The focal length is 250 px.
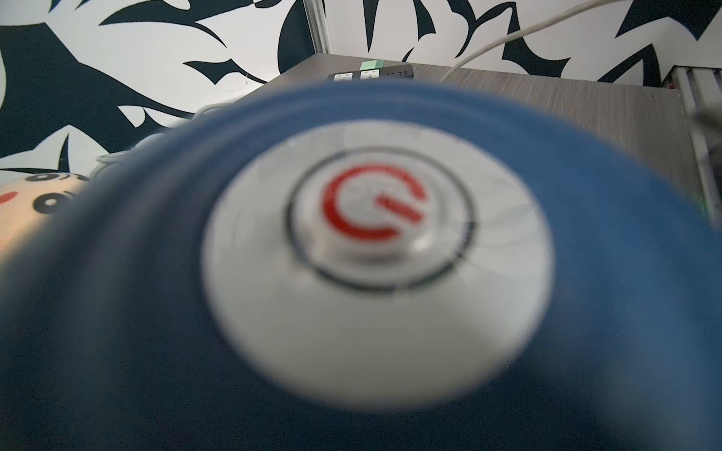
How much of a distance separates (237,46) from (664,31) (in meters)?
0.751

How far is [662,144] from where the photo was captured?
0.996ft

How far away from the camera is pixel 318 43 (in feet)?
2.275

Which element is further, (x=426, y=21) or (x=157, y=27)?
(x=426, y=21)

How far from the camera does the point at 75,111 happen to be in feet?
1.245

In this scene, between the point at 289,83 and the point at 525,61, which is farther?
the point at 289,83

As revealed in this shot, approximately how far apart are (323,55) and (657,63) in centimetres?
66.0

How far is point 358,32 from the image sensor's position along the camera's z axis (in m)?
0.641

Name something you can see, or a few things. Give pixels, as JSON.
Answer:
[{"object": "black power strip", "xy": [371, 74]}, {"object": "dark blue grinder", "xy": [606, 273]}]

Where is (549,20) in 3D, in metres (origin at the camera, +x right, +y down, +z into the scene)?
(0.315, -0.320, 0.438)

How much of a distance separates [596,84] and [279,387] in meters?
0.571

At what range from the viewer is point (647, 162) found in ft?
0.941

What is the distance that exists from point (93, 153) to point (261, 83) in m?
0.341

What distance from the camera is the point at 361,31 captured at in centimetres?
63.6

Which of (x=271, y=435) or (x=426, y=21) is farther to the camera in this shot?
(x=426, y=21)

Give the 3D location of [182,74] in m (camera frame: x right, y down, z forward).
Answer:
(-0.350, -0.252, 0.476)

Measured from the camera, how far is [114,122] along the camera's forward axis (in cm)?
41.7

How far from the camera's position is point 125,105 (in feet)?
1.387
